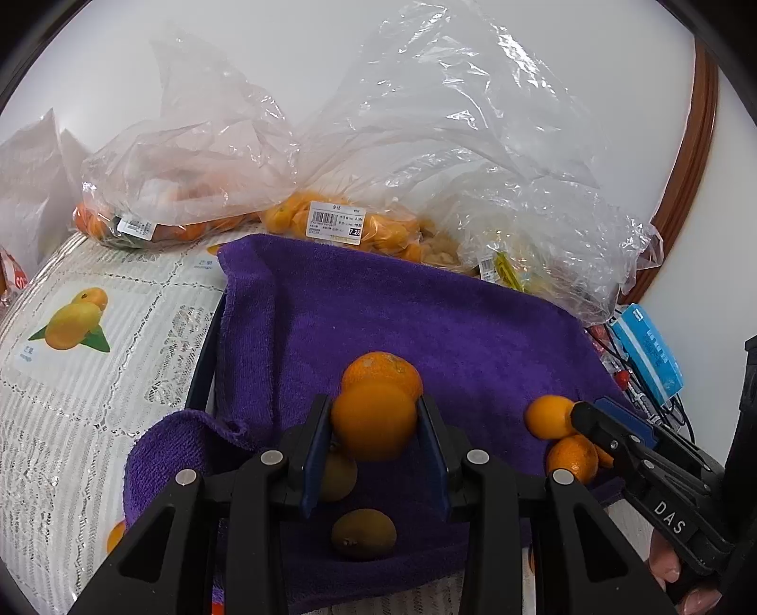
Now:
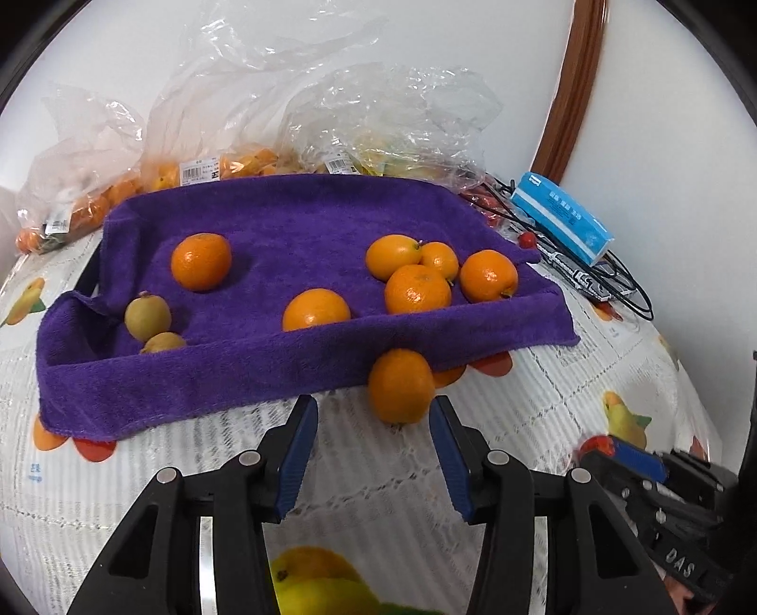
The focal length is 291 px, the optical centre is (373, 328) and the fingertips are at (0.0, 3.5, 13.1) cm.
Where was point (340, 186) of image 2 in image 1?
[494, 299]
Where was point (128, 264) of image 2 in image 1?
[261, 351]
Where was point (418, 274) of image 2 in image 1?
[586, 450]
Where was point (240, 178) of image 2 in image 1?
[395, 257]
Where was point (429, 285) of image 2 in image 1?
[591, 462]
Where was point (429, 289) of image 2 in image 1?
[588, 467]
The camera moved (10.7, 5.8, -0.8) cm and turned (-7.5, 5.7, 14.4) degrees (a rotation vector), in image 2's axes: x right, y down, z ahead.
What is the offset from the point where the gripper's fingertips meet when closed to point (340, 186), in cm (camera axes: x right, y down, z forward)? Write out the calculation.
Match in image 1: (494, 299)
Lens distortion: too large to triangulate
Depth ≈ 26.7 cm
Right of the camera ≈ -3.3 cm
Down from the camera ≈ -14.3 cm
From the fingertips = (right, down, depth) − fingertips = (-3.3, -14.3, 26.7) − (0.0, 3.5, 13.1) = (-3.3, -17.8, 13.6) cm
Would the fingertips close on that exact spot? no
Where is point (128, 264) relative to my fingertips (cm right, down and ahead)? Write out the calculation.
Match in image 1: (261, 351)
Lens distortion: too large to triangulate
Depth ≈ 15.3 cm
Right of the camera ≈ -18.0 cm
Down from the camera ≈ -4.7 cm
From the fingertips = (right, down, depth) − fingertips = (-18.0, -4.7, 15.3) − (0.0, 3.5, 13.1) = (-18.0, -8.2, 2.2) cm
Would the fingertips close on that exact spot? no
